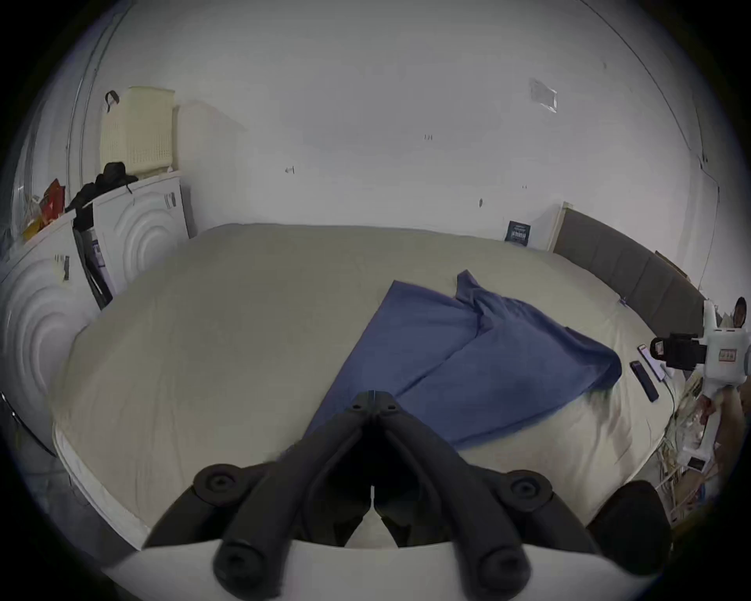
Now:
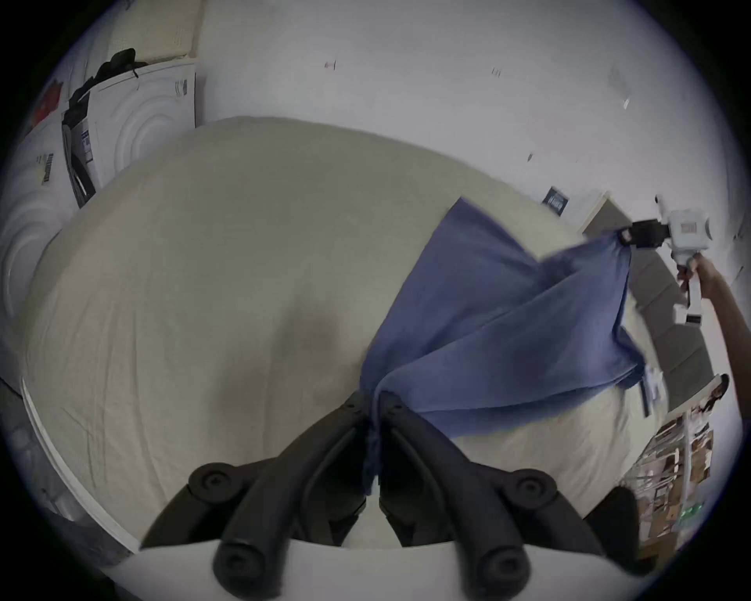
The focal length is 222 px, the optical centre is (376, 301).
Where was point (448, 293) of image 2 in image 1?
[377, 365]
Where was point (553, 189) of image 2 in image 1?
[512, 223]
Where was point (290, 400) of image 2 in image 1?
[269, 444]
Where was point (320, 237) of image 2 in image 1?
[286, 339]
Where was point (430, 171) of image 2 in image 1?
[383, 253]
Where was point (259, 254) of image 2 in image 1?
[247, 357]
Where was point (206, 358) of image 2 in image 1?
[219, 422]
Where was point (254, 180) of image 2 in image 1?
[240, 296]
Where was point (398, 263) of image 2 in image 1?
[341, 349]
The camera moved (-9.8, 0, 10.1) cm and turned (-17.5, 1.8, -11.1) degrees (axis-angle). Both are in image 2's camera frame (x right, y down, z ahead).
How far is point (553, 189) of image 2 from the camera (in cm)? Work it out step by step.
Match in image 1: (512, 223)
Lens distortion: too large to triangulate
Depth by eye ~ 84.9 cm
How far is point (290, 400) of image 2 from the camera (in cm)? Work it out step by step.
Match in image 1: (269, 444)
Lens distortion: too large to triangulate
Depth by eye ~ 14.5 cm
